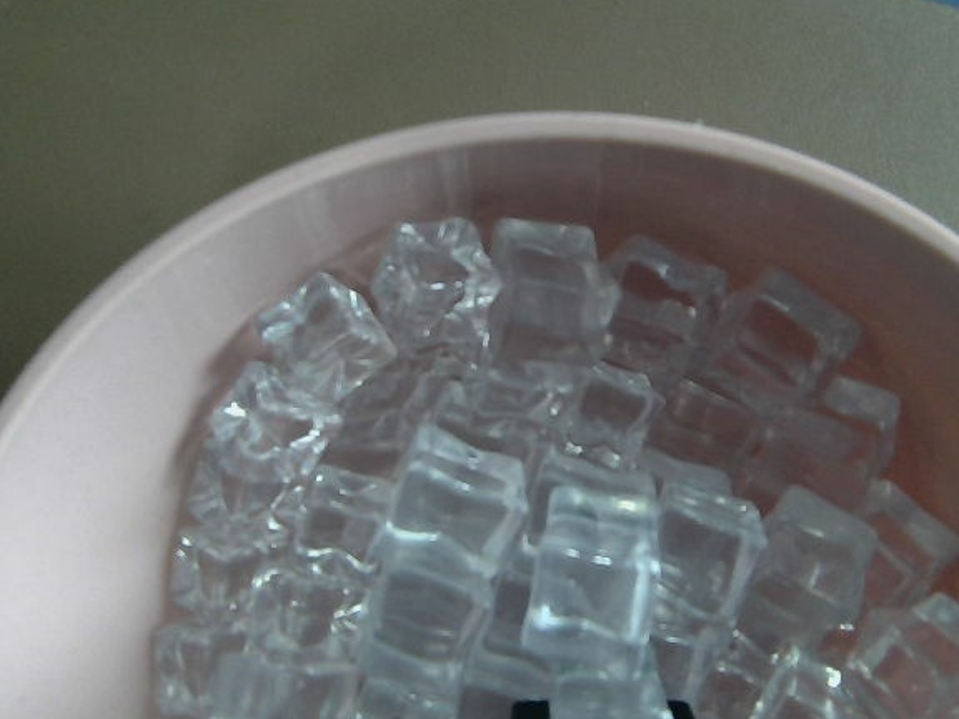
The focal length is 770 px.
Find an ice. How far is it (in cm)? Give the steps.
Position in the image: (323, 335)
Endpoints: (292, 294), (357, 385)
Size in pixels = sqrt((357 - 292)^2 + (385 - 294)^2) = 112 px
Physical size: about 2.3 cm
Distance from the camera = focal length * physical size / size in pixels = 770 * 2.3 / 112 = 15.8 cm
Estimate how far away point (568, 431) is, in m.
0.158
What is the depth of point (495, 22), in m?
0.198
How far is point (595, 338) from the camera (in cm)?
15.5
